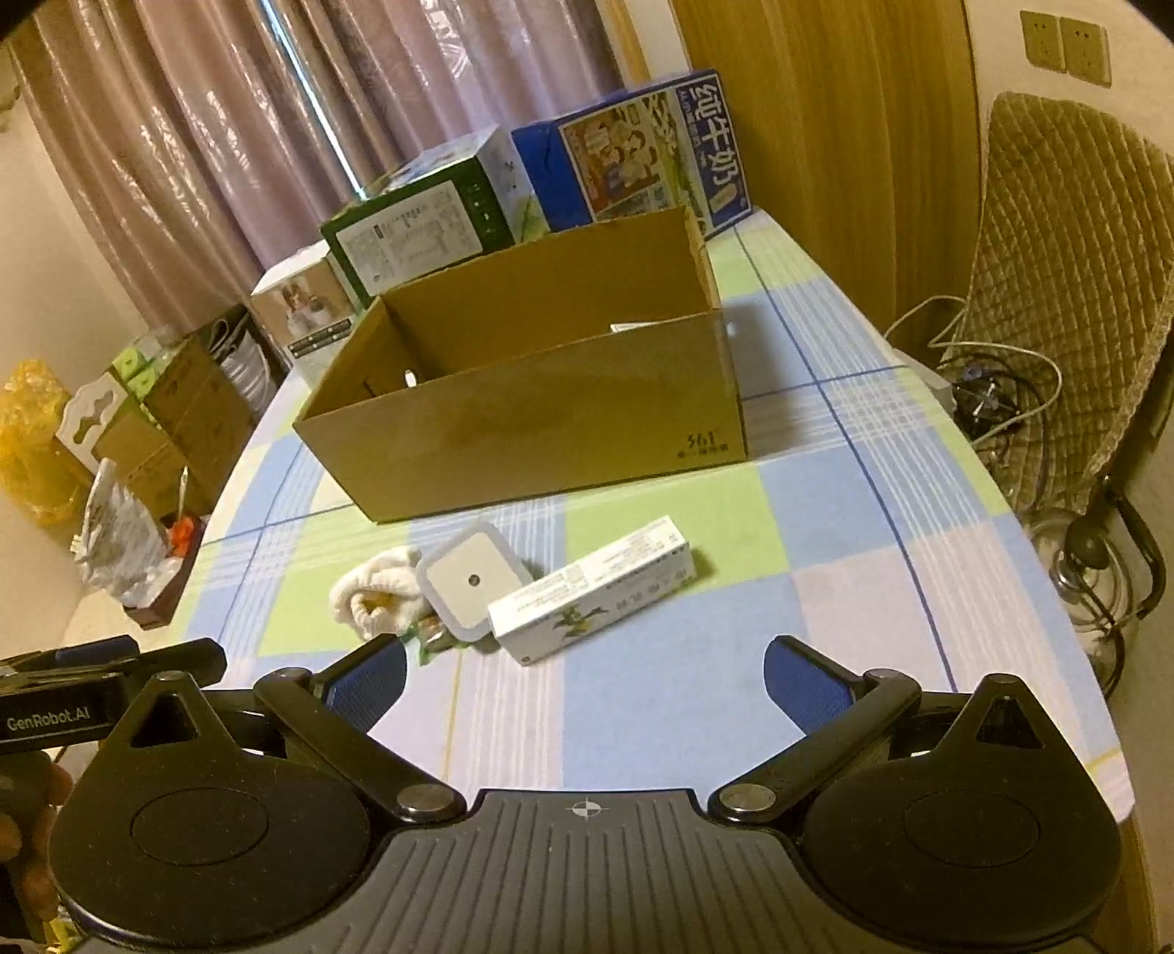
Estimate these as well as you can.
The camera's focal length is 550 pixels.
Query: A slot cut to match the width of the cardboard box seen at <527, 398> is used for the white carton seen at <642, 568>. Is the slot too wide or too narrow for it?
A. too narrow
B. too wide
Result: B.
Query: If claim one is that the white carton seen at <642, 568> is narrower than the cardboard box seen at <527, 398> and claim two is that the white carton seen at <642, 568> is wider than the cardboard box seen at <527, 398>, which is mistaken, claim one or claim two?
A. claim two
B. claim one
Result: A.
